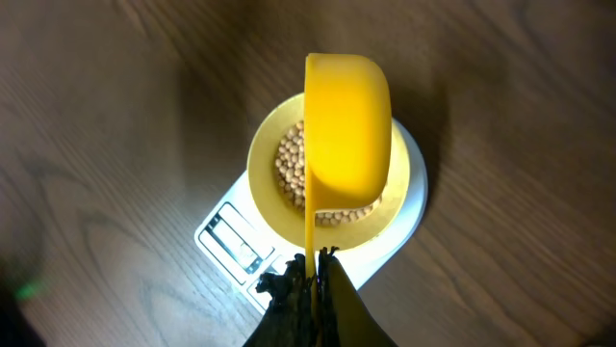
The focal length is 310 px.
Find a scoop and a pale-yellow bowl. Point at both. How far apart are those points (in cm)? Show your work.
Scoop: at (347, 106), depth ≈ 10.1 cm
Pale-yellow bowl: at (345, 235), depth ≈ 24.5 cm
Difference in the image plane ≈ 7.3 cm
Depth difference = 24.5 - 10.1 = 14.4 cm
Total distance = √(difference in the image plane² + depth difference²) = √(7.3² + 14.4²) = 16.1 cm
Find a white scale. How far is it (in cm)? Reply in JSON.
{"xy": [238, 241], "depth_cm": 30.7}
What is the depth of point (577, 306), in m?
0.266
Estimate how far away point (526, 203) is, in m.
0.273
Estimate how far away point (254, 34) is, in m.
0.322
